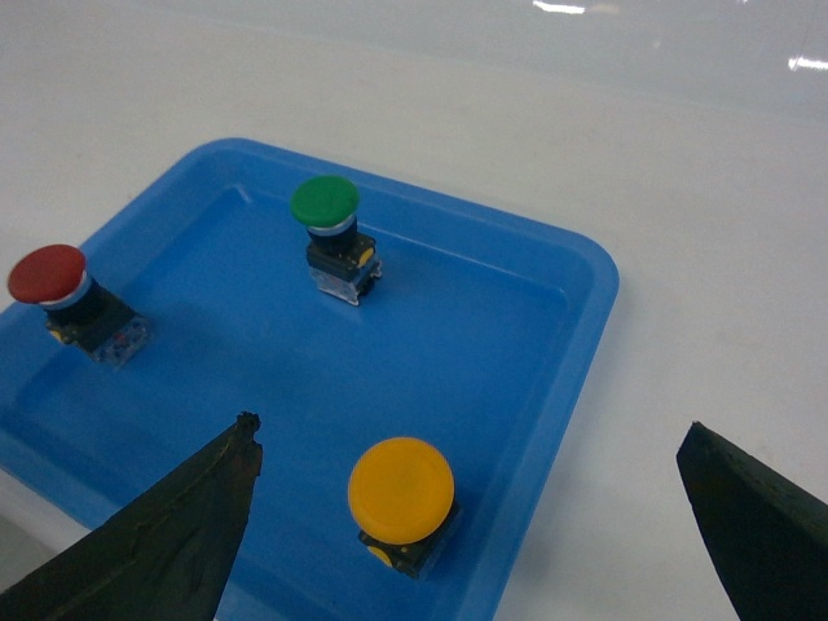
Q: To guard the red button @ x=47, y=274 against a sideways collision with the yellow button @ x=401, y=488, on which side of the red button @ x=47, y=274 should a bumper go, right or left?
A: Right.
Q: Which direction should the green button @ x=324, y=201 be pushed, away from the camera or toward the camera, so it ends up the same distance from the lens as the yellow button @ x=401, y=488?
A: Toward the camera.
Q: Would the red button @ x=47, y=274 be in the half of this photo touching the neighbouring image if the neighbour went on the right?
A: No.
